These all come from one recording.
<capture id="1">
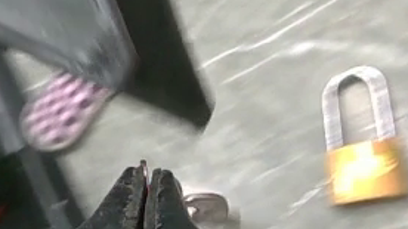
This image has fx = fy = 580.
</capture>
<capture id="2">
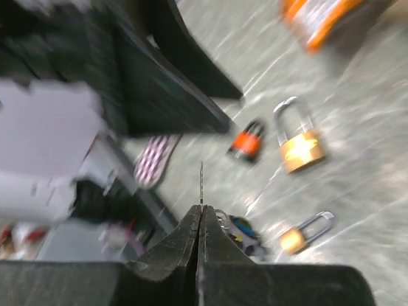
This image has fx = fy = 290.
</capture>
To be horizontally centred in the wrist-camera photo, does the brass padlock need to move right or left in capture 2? left
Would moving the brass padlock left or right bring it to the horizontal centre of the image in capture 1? left
